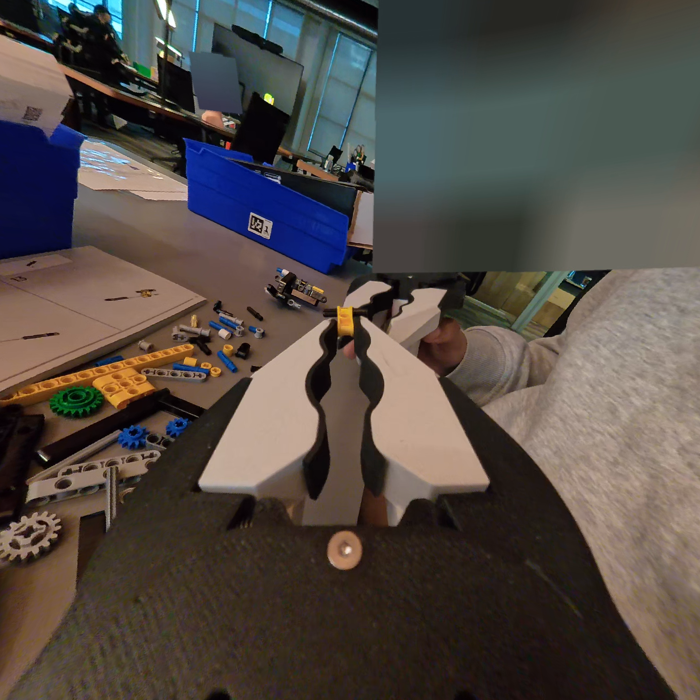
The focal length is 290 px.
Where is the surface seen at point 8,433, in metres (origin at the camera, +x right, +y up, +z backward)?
(-0.158, -0.039, -0.136)

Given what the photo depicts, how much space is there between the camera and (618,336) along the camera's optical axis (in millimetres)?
210

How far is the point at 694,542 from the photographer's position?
12.8cm

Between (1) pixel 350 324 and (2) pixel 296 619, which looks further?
(1) pixel 350 324

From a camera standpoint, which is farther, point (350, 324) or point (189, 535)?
point (350, 324)

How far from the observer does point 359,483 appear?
0.196 metres

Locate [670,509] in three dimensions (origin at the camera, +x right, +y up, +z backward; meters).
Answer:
(0.154, -0.077, -0.141)

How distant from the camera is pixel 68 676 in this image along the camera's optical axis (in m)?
0.040

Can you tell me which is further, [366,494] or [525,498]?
[366,494]

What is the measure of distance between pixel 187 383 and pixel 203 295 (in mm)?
134

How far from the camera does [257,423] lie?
0.259 feet

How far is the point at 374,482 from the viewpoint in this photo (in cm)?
7.8

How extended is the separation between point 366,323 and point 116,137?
526.2 centimetres

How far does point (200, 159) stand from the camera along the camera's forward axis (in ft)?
1.484

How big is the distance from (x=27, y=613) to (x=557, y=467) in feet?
0.878

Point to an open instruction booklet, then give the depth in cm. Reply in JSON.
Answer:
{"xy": [87, 303], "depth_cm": 22.7}

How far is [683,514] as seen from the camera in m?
0.137

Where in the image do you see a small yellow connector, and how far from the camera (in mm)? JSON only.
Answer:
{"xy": [344, 321], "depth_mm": 142}

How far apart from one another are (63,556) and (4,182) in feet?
0.839
